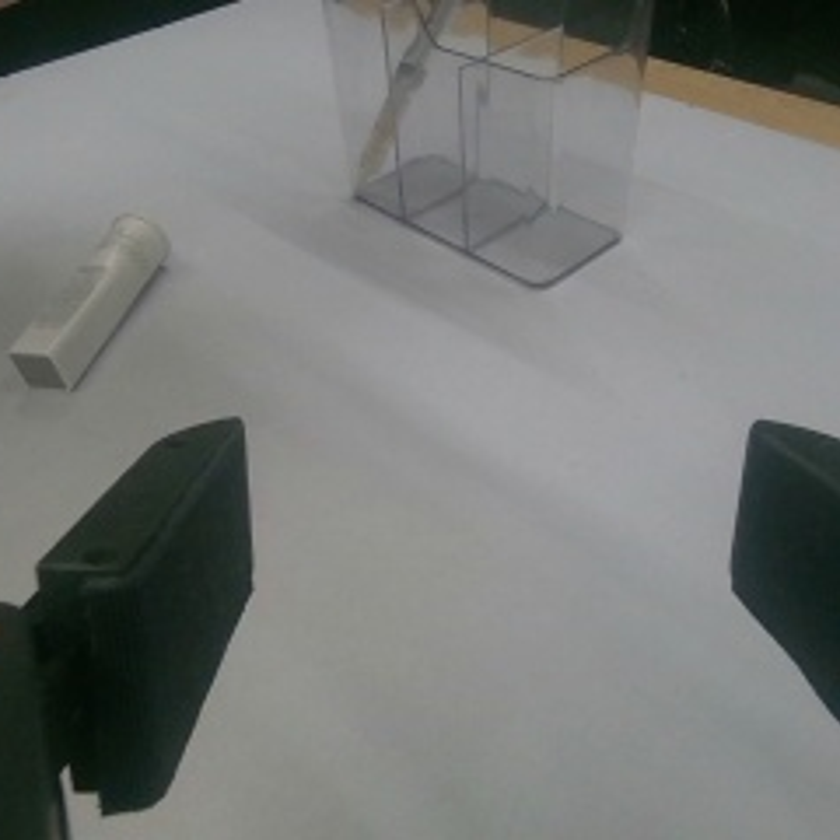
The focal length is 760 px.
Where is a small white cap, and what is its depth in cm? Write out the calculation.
Pixel: (92, 302)
Opposite edges: (68, 287), (118, 325)
Size in the image = √((118 - 68)² + (325 - 287)²) = 63 px
Real size ≈ 2.3 cm
Depth = focal length · real size / size in the image = 760 · 2.3 / 63 = 27.7 cm
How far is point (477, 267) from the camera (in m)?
0.331
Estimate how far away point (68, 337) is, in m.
0.282
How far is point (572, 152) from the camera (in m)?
0.279
